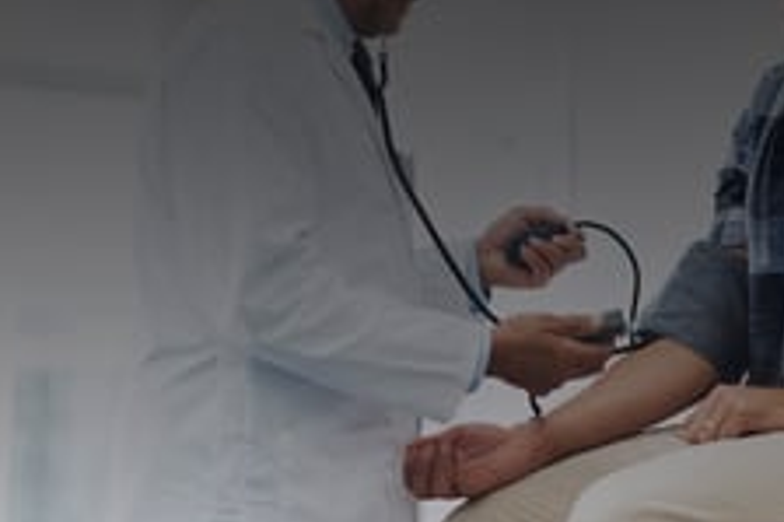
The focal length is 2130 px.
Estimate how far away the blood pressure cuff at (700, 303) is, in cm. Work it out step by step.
Endpoints: (719, 245), (719, 381)
Actual size ≈ 14.4 cm
Size in the image = 381 - 245 = 136 px
Depth = focal length * actual size / size in the image = 2130 * 14.4 / 136 = 225.5 cm
